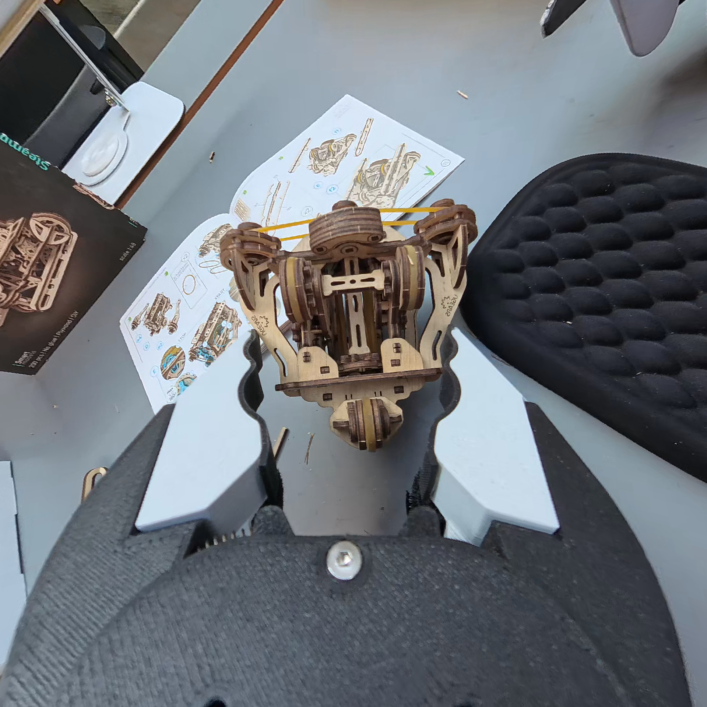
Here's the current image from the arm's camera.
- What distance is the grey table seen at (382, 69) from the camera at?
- 25.7 cm
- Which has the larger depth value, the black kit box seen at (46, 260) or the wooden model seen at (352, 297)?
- the black kit box
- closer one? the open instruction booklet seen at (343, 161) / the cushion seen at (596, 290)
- the cushion
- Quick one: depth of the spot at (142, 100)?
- 38.9 cm
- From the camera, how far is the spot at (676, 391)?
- 12.2 cm
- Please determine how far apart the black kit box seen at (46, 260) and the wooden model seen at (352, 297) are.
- 30.9 cm
